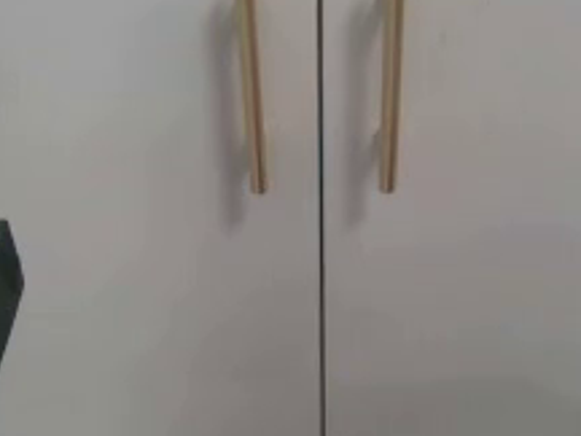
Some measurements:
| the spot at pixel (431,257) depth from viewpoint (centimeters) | 63.1 |
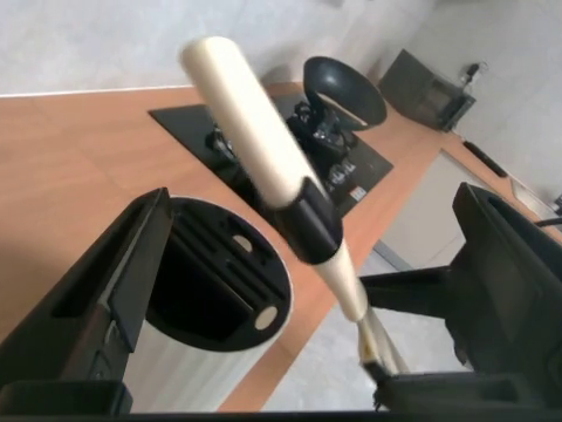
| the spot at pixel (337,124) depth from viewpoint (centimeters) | 95.1 |
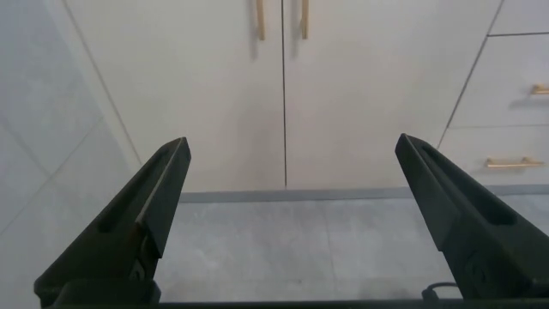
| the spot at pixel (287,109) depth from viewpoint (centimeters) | 67.1 |
